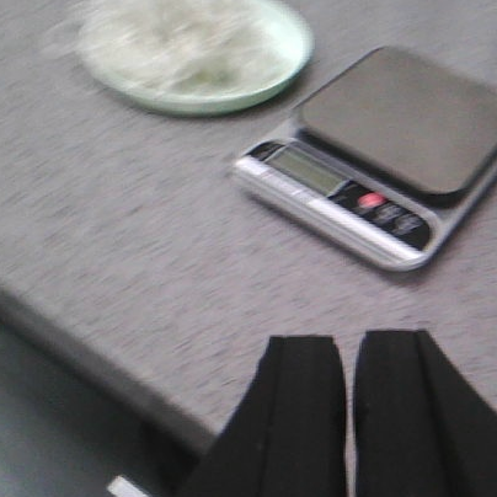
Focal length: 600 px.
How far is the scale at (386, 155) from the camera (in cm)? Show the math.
True size ≈ 14.3 cm
Edge pixels: (316, 91), (466, 214)
Size in pixels = √((466 - 316)² + (214 - 91)²) = 194 px
Depth = focal length · true size / size in pixels = 600 · 14.3 / 194 = 44.2 cm
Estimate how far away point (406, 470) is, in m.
0.078
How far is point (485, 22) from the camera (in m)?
0.646
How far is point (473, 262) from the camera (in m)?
0.394
